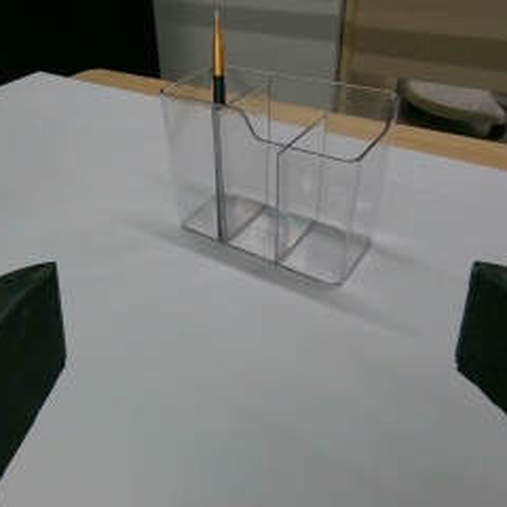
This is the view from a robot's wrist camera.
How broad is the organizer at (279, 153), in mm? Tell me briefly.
Width-wise, the organizer at (279, 153) comes in at 131mm.
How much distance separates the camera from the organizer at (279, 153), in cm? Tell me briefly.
The distance from the camera to the organizer at (279, 153) is 23.4cm.
